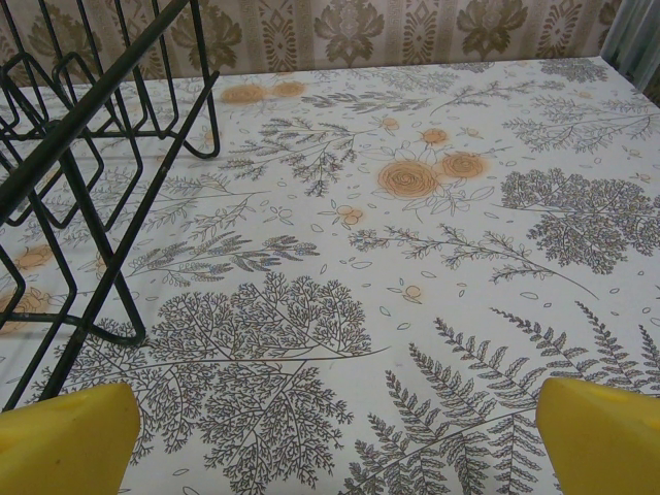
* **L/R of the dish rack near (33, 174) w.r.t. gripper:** Left.
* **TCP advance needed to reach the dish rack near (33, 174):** 3.1 cm.
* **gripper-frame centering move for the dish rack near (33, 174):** Left: 7.7 cm and up: 4.6 cm.
